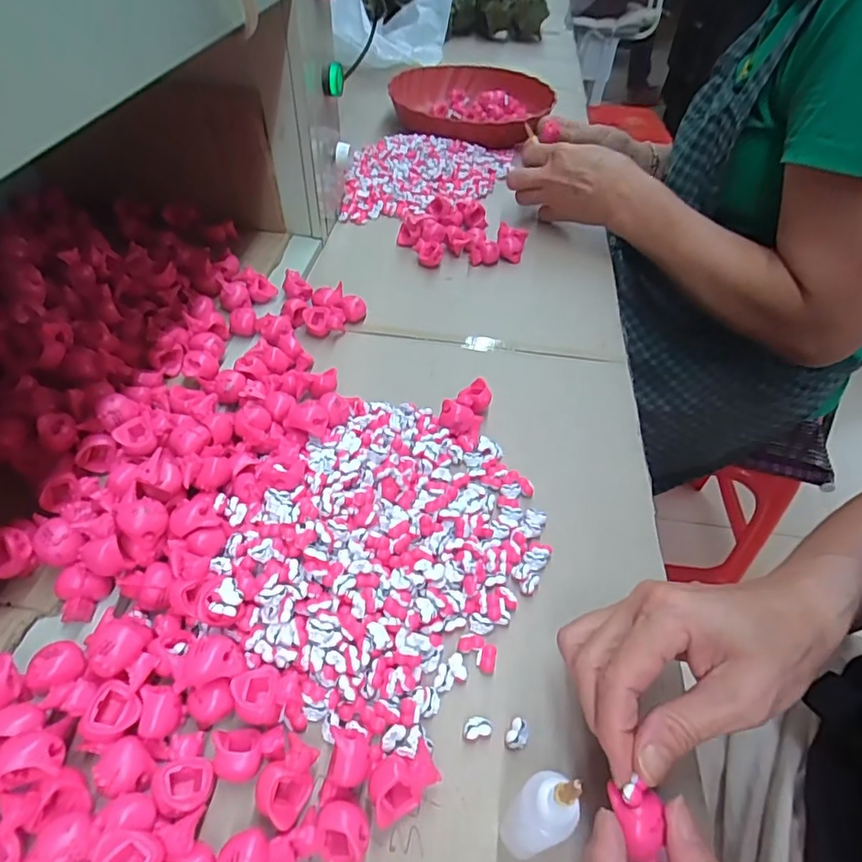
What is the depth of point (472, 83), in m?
0.79
